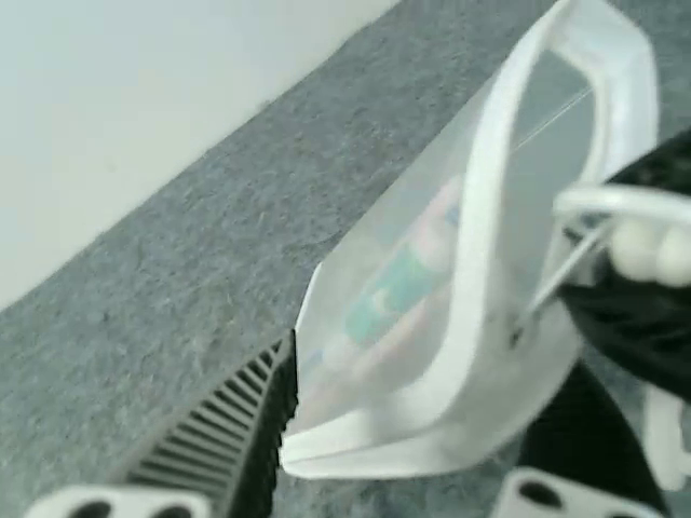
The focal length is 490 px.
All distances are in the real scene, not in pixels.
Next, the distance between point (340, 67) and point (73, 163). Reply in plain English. The segment joining point (340, 67) and point (73, 163) has a length of 235 millimetres.
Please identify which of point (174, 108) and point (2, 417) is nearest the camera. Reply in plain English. Between point (174, 108) and point (2, 417), the lens is nearest to point (2, 417).
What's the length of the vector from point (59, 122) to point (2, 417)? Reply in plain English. Going straight from point (59, 122) to point (2, 417) covers 225 millimetres.
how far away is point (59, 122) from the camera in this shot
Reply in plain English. Point (59, 122) lies at roughly 385 millimetres from the camera.
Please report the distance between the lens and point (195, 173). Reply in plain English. In camera coordinates, point (195, 173) has a depth of 404 millimetres.
